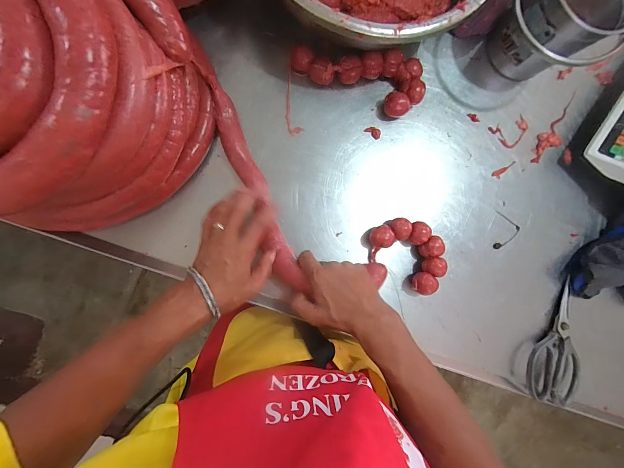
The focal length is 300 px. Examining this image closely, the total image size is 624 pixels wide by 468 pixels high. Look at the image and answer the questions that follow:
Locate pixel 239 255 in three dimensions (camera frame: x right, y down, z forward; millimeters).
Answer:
(-85, 25, 347)

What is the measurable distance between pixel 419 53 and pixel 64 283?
4.538ft

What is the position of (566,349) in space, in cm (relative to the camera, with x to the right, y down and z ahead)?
(41.4, 18.9, 48.4)

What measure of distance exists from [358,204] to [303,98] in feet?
0.598

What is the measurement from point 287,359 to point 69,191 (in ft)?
0.994

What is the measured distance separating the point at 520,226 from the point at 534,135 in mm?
151

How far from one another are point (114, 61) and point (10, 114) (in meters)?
0.094

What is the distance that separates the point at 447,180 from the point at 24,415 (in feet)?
1.857

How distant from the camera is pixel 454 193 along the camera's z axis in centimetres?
47.8

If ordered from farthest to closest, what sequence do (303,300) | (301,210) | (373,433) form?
1. (301,210)
2. (303,300)
3. (373,433)

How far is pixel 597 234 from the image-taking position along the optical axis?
499 mm

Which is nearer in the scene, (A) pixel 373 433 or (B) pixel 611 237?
(A) pixel 373 433

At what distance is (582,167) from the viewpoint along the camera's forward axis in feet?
1.633

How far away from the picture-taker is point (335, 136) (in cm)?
45.7

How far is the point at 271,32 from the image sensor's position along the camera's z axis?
505 mm

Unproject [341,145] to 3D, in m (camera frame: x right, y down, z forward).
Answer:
(0.046, -0.137, 0.458)

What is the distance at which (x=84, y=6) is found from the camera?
253 millimetres

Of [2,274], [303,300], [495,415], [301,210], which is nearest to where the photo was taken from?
[303,300]

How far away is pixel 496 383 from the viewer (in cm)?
48.2

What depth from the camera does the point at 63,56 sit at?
254mm

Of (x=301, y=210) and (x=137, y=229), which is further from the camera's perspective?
(x=137, y=229)

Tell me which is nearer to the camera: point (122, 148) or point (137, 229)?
point (122, 148)

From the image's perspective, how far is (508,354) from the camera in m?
0.494
